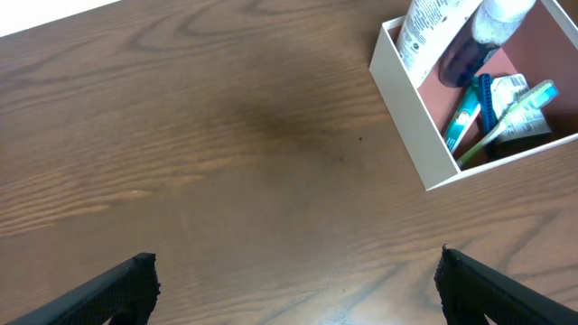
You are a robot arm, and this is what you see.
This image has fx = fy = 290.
* **the point at [266, 255] camera range:** 36 centimeters
* **the point at [30, 200] observed depth:** 41 centimeters
* **the point at [56, 218] camera depth:** 40 centimeters
* **depth reading for the point at [69, 94]:** 45 centimeters
